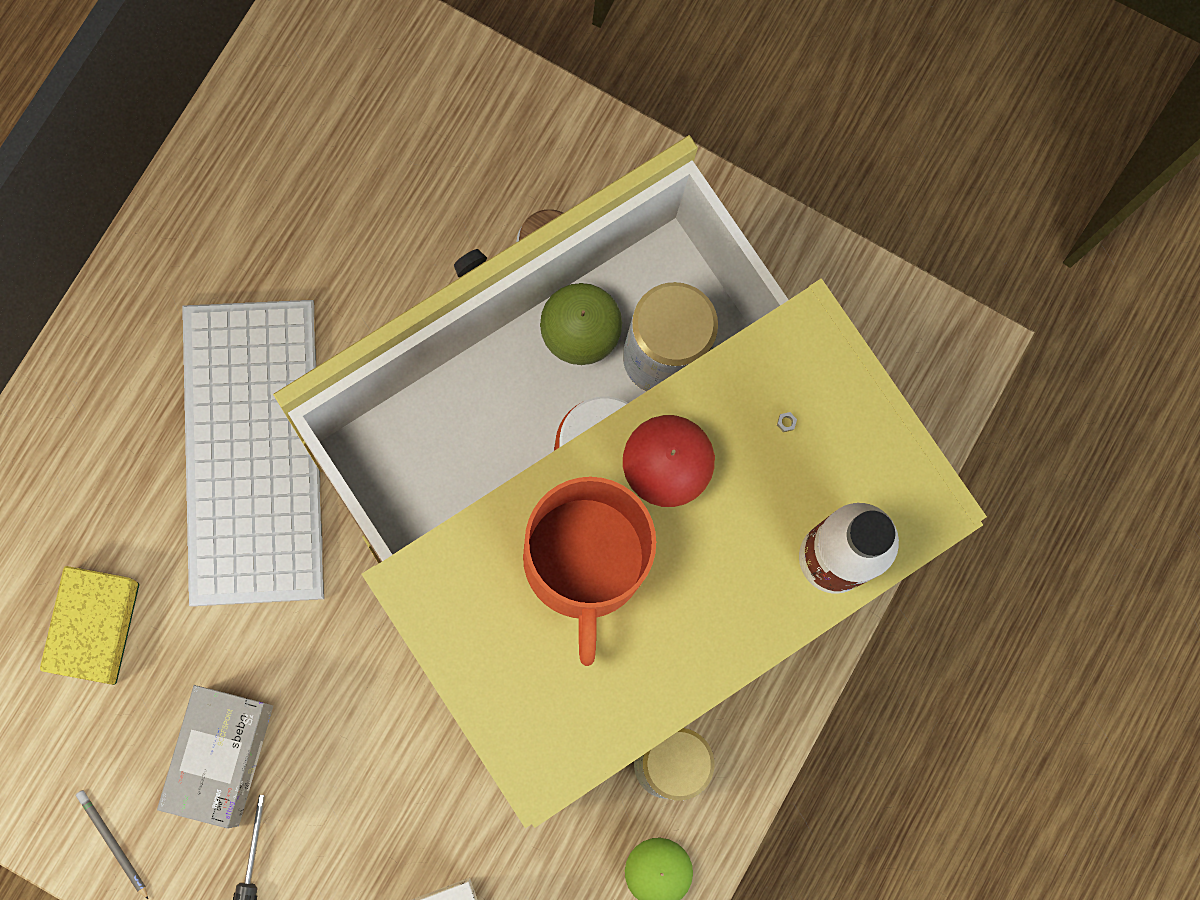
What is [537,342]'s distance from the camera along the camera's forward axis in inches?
60.44

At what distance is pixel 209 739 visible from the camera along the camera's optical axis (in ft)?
5.65

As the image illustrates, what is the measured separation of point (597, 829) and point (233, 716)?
36.7cm

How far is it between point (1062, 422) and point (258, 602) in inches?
55.74

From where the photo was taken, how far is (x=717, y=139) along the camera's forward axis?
2819 mm

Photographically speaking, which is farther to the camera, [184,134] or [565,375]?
[184,134]

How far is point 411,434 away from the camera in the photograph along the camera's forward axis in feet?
4.98

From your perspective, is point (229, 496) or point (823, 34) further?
point (823, 34)

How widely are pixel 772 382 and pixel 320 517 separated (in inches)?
24.22

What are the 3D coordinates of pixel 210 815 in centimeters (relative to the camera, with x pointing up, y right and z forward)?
(-33.7, -35.9, 171.0)

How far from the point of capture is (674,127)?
2.82 meters

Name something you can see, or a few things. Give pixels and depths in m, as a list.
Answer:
- box (215, 757): 1.719 m
- can (668, 333): 1.417 m

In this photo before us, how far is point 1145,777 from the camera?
268.8cm

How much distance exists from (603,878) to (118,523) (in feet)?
1.93

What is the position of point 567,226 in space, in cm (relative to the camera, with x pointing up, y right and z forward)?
(16.9, -2.5, 140.3)

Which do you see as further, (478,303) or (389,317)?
(389,317)

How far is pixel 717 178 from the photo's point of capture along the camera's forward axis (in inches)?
75.60

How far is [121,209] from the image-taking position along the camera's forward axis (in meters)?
1.88
